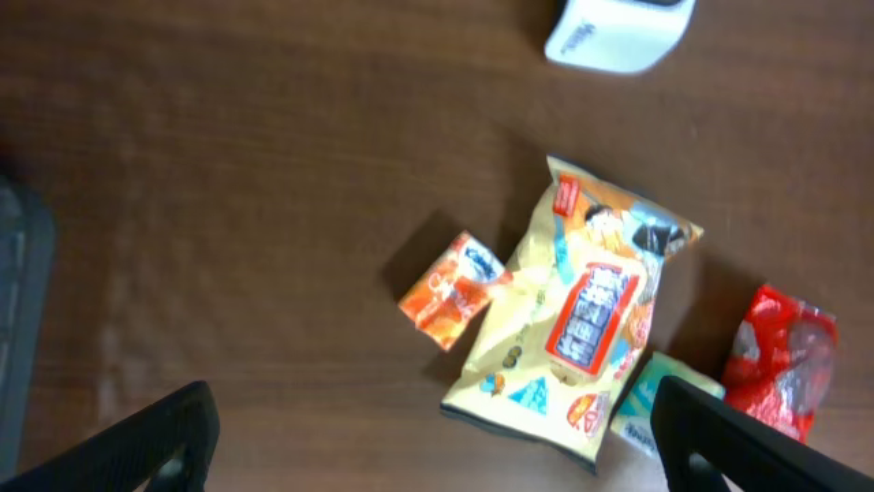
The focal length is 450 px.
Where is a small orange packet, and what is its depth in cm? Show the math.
Pixel: (466, 278)
Endpoints: (420, 329), (491, 251)
Apparent size = sqrt((491 - 420)**2 + (329 - 251)**2) = 105 px
Actual size ~ 7.7 cm
Depth = focal length * actual size / apparent size = 450 * 7.7 / 105 = 33.0 cm
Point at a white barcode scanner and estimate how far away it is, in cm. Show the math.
Pixel: (615, 36)
Endpoints: (551, 36), (682, 36)
Apparent size = 682 - 551 = 131 px
Actual size ~ 9.4 cm
Depth = focal length * actual size / apparent size = 450 * 9.4 / 131 = 32.3 cm
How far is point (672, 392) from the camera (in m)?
0.088
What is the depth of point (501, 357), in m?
0.335
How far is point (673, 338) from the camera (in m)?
0.379
